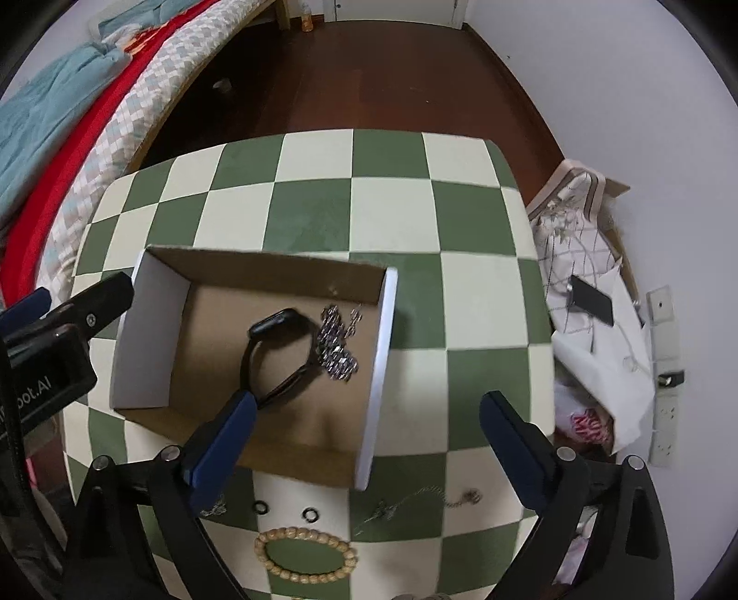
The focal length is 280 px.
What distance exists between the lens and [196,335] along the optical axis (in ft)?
0.70

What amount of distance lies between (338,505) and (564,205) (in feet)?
2.22

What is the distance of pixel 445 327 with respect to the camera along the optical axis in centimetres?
21.9

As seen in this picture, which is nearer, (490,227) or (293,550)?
(293,550)

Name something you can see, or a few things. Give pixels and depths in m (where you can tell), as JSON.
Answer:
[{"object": "watch band", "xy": [277, 351]}, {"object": "thin chain necklace", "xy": [470, 497]}, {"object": "box", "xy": [383, 351], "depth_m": 0.143}, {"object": "heaped chain bracelet", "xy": [337, 346]}, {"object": "wooden bead bracelet", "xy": [305, 556]}]

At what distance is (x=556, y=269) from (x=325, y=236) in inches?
20.20

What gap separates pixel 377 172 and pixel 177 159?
10.26 inches

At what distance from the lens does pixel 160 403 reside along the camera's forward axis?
18.6 centimetres

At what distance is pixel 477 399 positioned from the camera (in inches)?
8.12

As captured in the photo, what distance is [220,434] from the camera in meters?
0.08

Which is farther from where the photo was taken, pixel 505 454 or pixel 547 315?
pixel 547 315

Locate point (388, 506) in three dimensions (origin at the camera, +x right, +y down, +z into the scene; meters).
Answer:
(0.017, 0.151, 0.186)

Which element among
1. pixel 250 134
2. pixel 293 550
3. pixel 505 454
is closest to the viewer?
pixel 505 454

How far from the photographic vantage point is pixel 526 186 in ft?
2.65

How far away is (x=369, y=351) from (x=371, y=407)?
0.261 feet

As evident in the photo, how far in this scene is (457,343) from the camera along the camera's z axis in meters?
0.22

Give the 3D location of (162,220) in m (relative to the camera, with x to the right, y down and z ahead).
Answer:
(-0.227, -0.103, 0.243)

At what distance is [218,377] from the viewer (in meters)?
0.21
